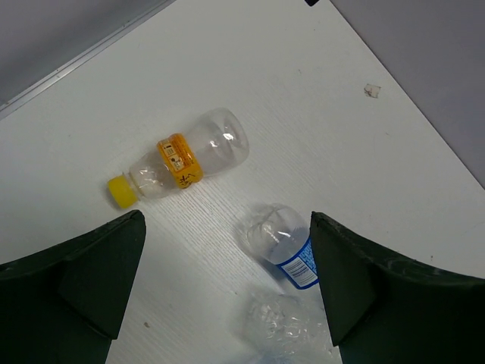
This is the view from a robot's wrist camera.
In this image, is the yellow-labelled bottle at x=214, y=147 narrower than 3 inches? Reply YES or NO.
YES
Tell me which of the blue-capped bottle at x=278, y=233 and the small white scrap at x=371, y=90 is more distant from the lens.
the small white scrap
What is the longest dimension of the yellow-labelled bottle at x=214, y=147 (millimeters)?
145 millimeters
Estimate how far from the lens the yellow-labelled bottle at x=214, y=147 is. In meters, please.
0.310 meters
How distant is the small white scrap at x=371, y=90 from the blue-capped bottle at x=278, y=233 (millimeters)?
283 millimeters
